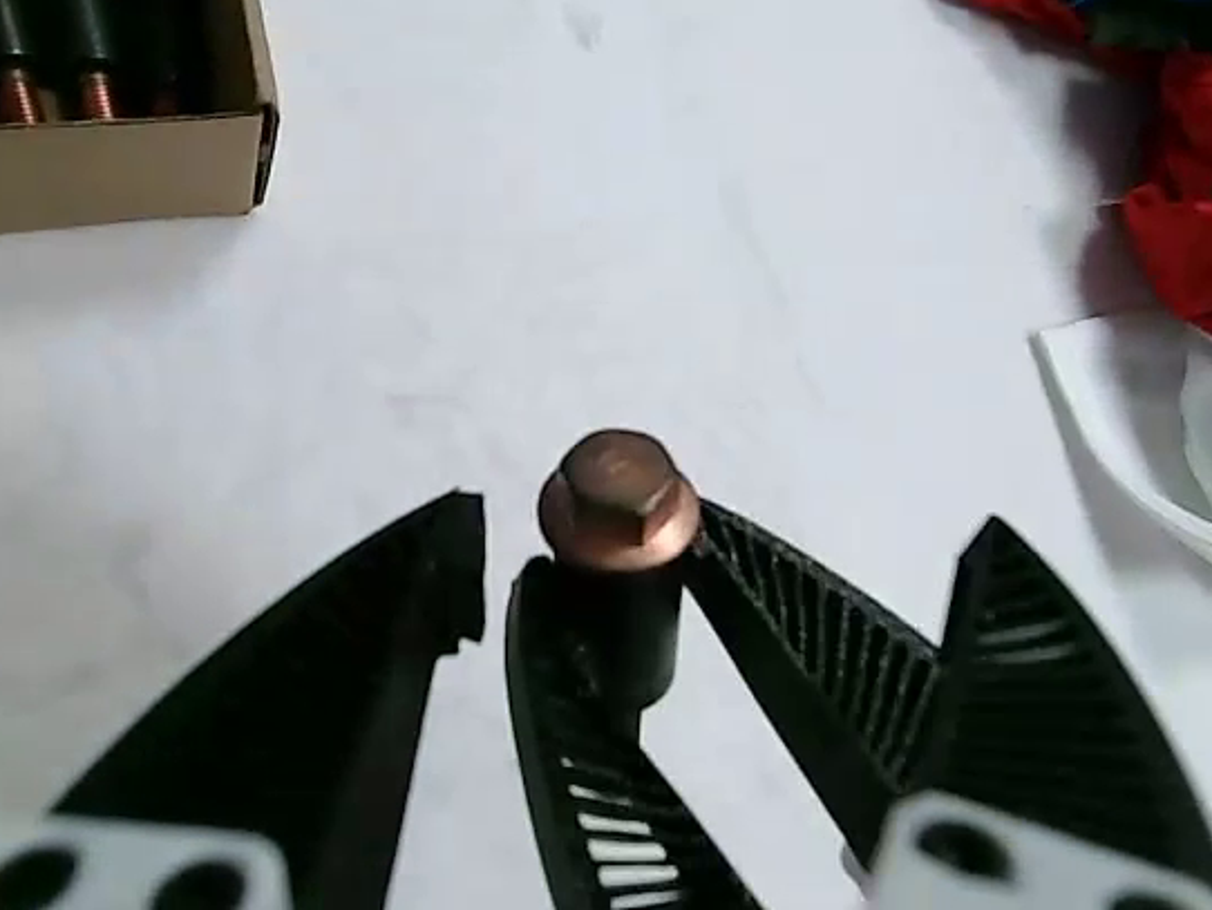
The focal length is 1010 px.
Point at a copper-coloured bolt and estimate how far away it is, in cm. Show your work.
Location: (616, 506)
Edge pixels: (540, 500), (696, 500)
Size in the image = 696 - 540 = 156 px
True size ~ 1.9 cm
Distance = focal length * true size / size in the image = 1010 * 1.9 / 156 = 12.3 cm
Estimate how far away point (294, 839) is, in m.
0.079
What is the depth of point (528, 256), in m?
0.306
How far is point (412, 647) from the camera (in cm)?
10.8
